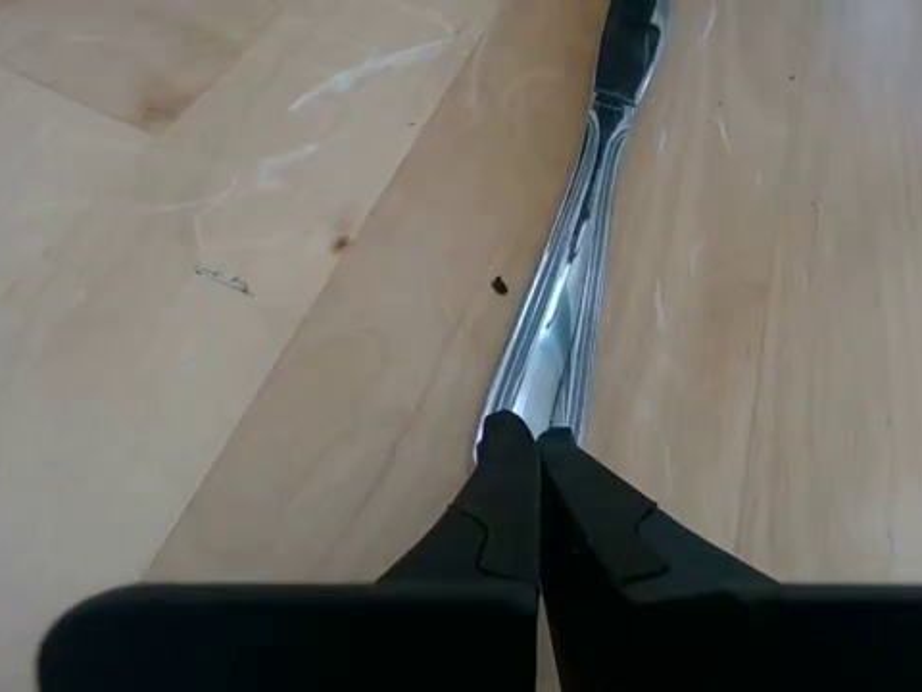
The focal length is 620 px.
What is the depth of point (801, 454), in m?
0.108
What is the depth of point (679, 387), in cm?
10.7
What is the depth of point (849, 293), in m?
0.129
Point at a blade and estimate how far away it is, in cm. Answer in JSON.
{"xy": [632, 39], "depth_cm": 13.8}
